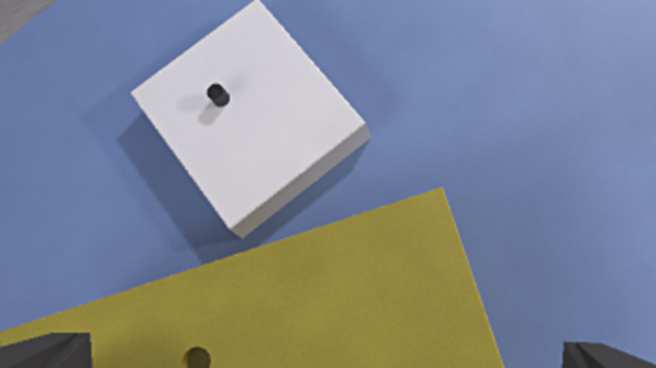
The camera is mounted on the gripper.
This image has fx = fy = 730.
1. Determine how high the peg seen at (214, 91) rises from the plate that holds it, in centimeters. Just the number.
0.7
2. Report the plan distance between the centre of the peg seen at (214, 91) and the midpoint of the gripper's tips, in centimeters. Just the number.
11.3
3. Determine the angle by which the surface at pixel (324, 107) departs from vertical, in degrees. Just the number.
90
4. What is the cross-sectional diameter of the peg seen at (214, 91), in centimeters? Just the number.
0.6
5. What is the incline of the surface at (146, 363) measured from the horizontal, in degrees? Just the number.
0
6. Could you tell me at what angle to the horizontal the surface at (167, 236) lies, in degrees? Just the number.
0
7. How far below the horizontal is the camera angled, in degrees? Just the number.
68
